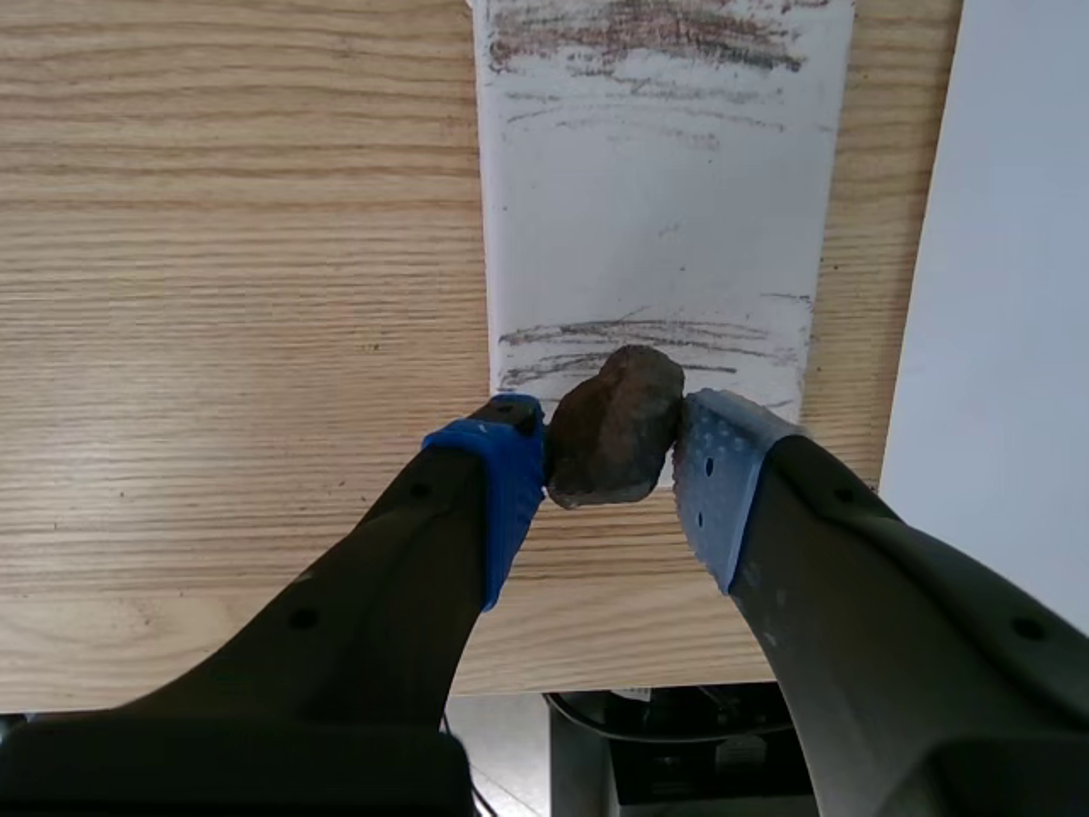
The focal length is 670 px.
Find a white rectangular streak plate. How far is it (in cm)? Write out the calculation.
Location: (659, 131)
Edges: (485, 210), (824, 210)
Size in pixels = 824 - 485 = 339 px
Physical size: about 5.9 cm
Depth = focal length * physical size / size in pixels = 670 * 5.9 / 339 = 11.7 cm
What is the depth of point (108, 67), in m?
0.113
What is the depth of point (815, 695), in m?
0.097
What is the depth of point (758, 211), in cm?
11.5
